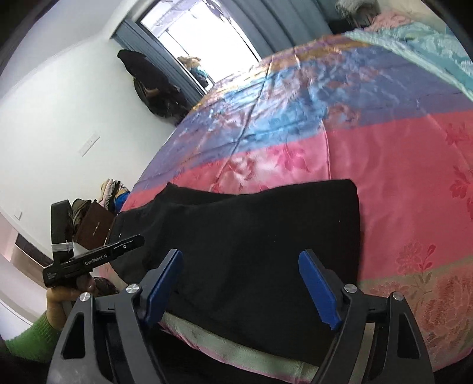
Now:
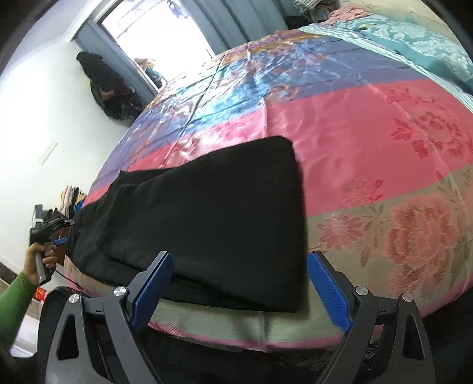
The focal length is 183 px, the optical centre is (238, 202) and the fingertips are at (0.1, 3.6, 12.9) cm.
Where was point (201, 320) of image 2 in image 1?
[239, 353]
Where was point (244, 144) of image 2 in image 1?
[310, 184]
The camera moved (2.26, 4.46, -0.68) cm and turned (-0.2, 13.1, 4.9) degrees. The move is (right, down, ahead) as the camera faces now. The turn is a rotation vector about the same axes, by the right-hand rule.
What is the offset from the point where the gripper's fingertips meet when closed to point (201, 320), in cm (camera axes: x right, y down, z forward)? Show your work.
Match in image 1: (239, 353)
Lens distortion: too large to triangulate
Estimated depth ≈ 13.8 cm
Right of the camera ≈ -3.4 cm
Down from the camera ≈ 10.6 cm
Offset = (right, down, depth) - fingertips = (-3.4, 10.6, 13.8) - (0.1, 3.6, 12.9) = (-3.5, 7.0, 0.9) cm
Is that point where the fingertips would close? no
